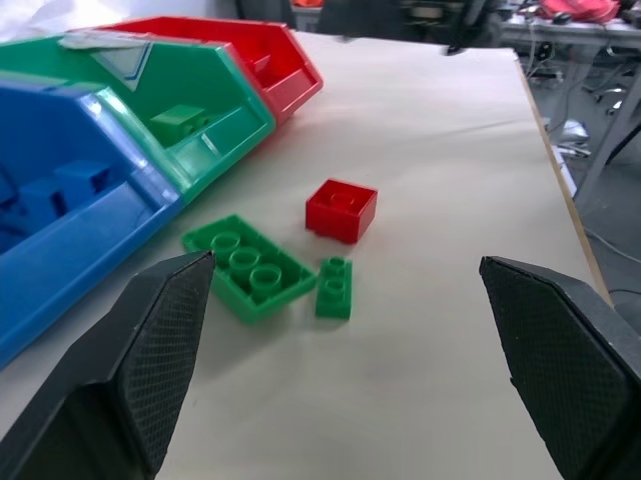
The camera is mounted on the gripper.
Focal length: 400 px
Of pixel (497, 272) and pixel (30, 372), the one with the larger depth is pixel (30, 372).
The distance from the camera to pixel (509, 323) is 8.9 centimetres.
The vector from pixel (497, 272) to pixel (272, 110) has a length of 23.2 centimetres.
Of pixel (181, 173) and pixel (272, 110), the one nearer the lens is pixel (181, 173).
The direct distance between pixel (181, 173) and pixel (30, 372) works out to 10.6 centimetres.
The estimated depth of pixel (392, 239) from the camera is 22.7 centimetres.
